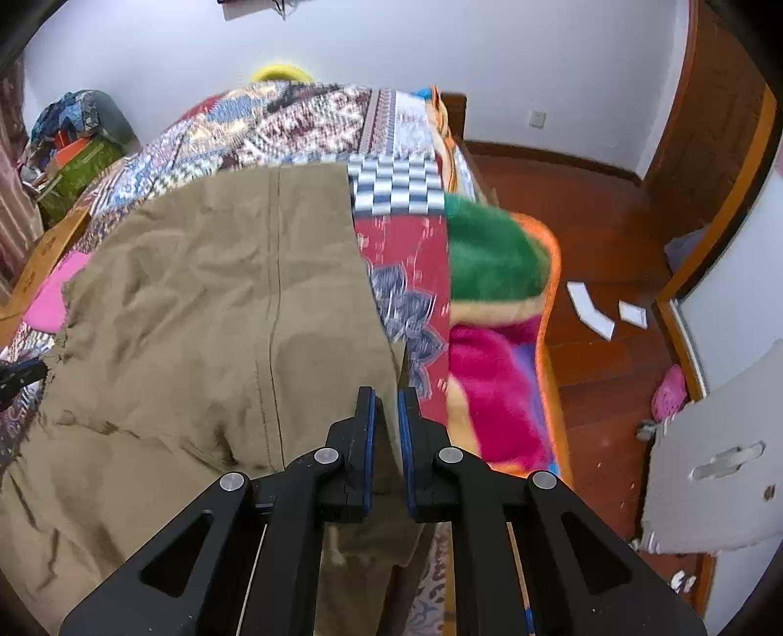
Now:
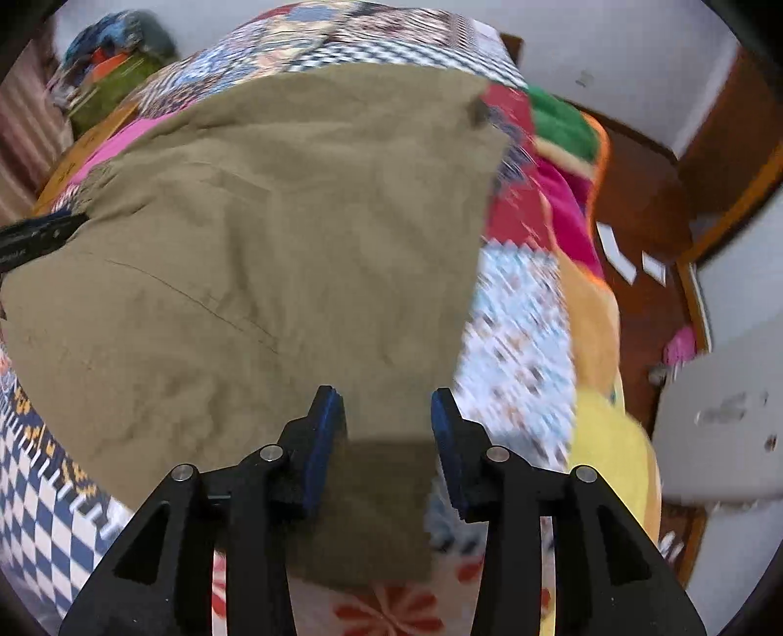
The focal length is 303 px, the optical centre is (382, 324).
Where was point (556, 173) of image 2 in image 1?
[484, 335]
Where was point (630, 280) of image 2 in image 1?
[608, 336]
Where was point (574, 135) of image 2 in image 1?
[509, 272]
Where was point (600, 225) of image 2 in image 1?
[571, 283]
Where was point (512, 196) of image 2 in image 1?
hidden
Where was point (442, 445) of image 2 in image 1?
on the gripper
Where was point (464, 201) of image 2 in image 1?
hidden
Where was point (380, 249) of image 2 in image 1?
hidden
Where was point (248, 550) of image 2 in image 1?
on the gripper
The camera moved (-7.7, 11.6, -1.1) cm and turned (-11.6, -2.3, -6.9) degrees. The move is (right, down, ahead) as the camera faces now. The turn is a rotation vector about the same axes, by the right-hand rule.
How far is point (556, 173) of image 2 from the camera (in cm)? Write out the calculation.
Match in image 1: (484, 335)
Lens distortion: too large to triangulate
Depth by eye ≈ 22.2 cm
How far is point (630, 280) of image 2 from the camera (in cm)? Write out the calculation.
Match in image 1: (608, 336)
Lens distortion: too large to triangulate
Depth by eye ≈ 74.5 cm
